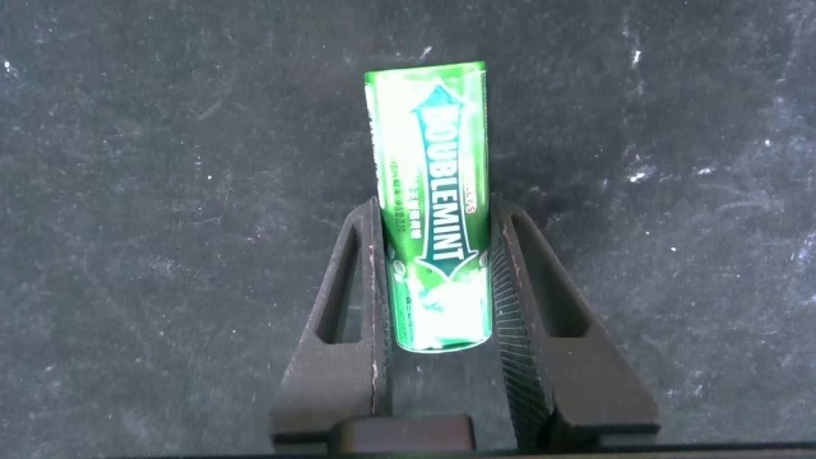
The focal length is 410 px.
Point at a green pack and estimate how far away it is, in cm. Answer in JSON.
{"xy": [426, 101], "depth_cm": 9.9}
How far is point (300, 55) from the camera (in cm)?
11.1
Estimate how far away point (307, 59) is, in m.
0.111
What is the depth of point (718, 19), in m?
0.116
